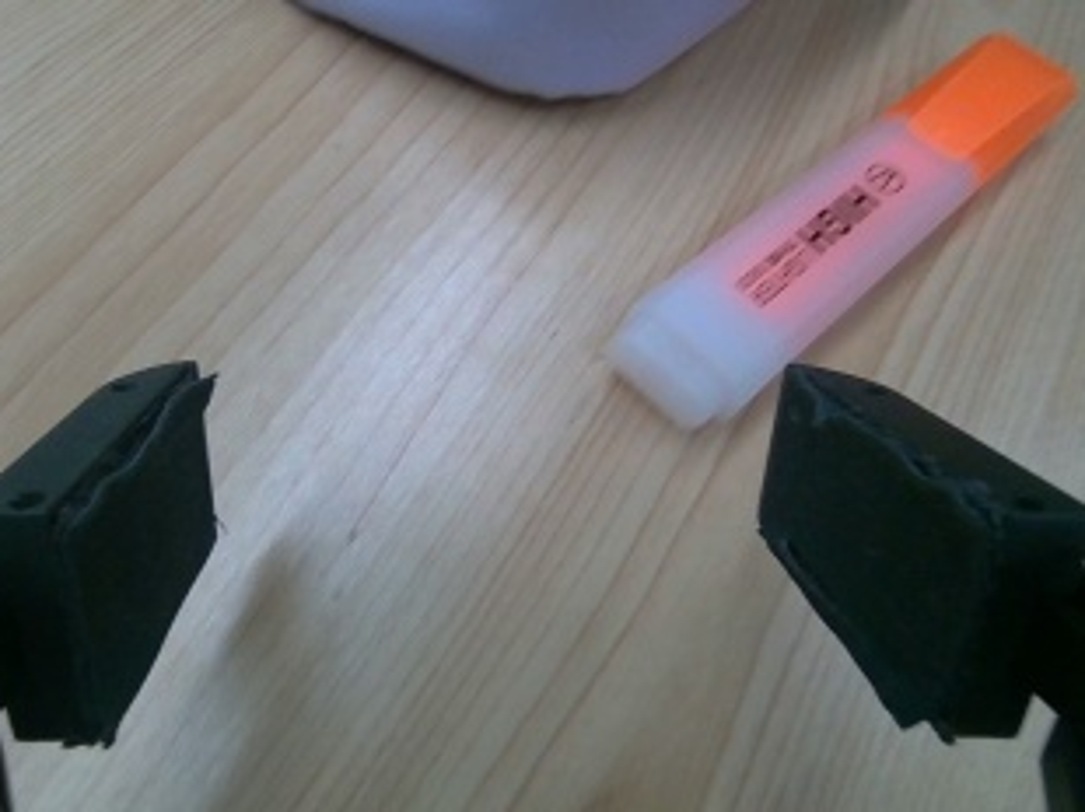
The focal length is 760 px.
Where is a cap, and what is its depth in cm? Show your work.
Location: (995, 96)
Opposite edges: (950, 65), (1027, 141)
Size in the image = √((1027 - 950)² + (141 - 65)²) = 108 px
Actual size ≈ 2.2 cm
Distance from the camera = focal length · actual size / size in the image = 760 · 2.2 / 108 = 15.5 cm
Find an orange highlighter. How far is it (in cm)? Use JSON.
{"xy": [747, 306], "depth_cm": 13.0}
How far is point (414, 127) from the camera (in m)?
0.163
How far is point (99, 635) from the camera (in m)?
0.072
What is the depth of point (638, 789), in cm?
11.3
